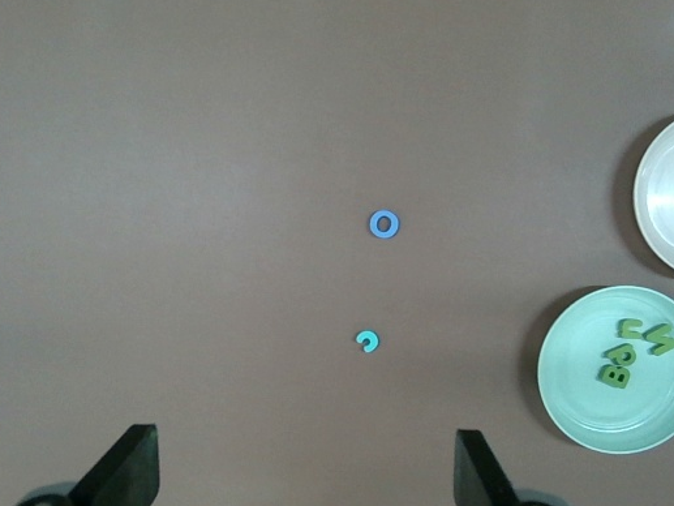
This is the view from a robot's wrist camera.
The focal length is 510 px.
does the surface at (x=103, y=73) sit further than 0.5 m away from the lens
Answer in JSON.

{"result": true}

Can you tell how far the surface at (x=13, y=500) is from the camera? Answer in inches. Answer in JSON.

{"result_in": 23.9}

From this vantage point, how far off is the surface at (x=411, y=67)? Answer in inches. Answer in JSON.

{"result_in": 23.2}

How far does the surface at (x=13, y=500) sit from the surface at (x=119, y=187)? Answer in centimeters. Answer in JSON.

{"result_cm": 40.3}

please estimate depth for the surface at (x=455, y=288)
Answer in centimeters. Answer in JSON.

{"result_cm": 59.9}

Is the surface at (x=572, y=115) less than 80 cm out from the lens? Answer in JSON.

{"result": true}

